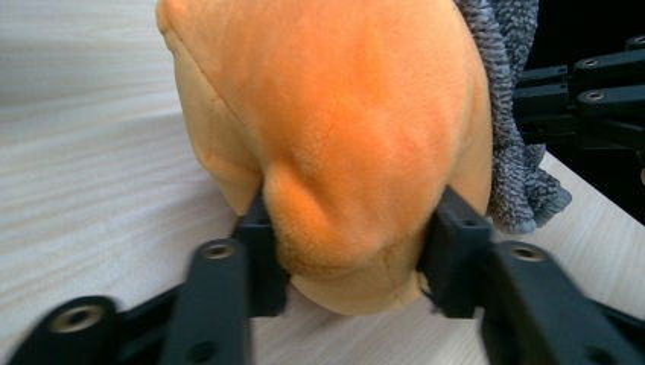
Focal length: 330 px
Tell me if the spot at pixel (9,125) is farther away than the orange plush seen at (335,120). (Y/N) Y.
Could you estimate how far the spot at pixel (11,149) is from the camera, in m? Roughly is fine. About 0.14 metres.
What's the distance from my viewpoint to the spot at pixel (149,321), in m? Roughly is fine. About 0.06 metres.
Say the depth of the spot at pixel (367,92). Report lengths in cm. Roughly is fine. About 7 centimetres.
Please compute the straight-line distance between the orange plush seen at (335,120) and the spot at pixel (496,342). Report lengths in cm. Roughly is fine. About 6 centimetres.
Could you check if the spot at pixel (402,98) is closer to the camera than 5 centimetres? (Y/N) N.
